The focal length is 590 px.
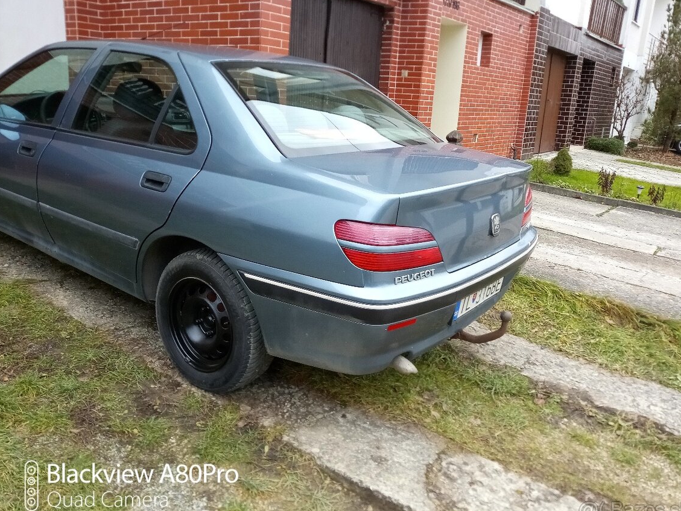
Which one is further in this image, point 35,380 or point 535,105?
point 535,105

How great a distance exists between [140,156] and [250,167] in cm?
74

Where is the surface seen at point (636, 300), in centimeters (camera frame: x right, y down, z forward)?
(213, 33, 423)

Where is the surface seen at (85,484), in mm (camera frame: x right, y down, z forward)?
(-961, 865, 2202)

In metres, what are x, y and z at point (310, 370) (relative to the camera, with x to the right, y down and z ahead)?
(-0.16, 0.61, 3.13)

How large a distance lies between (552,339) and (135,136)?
274cm

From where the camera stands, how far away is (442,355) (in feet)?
11.1

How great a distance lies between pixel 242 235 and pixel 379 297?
650 mm

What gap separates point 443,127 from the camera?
953cm

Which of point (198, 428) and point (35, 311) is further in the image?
point (35, 311)

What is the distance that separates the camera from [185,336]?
2915 mm

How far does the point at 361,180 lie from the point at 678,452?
191cm

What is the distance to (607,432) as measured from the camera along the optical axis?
279cm

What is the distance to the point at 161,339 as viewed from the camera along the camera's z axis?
9.94 ft

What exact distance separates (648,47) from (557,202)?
16839 millimetres

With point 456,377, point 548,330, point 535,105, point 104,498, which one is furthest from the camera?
point 535,105

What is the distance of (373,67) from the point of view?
8.02 m

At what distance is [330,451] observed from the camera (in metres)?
2.48

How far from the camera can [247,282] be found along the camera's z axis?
8.06 ft

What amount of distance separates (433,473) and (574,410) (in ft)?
3.20

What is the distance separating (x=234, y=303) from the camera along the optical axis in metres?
2.52

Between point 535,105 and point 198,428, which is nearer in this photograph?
point 198,428

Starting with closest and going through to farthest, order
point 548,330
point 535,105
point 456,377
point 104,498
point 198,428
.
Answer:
point 104,498
point 198,428
point 456,377
point 548,330
point 535,105
